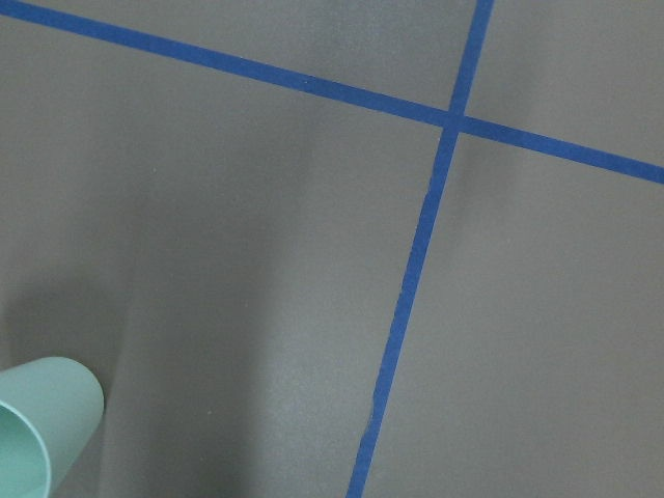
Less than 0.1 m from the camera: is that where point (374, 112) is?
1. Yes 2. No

2

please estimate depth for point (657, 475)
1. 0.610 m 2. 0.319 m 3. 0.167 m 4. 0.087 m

2

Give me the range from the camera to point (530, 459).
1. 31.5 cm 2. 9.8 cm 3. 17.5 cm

1

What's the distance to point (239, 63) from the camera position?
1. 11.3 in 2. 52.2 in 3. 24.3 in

1

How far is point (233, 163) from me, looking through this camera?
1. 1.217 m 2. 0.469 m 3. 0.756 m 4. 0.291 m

4

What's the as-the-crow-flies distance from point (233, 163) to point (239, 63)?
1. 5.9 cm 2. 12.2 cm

1

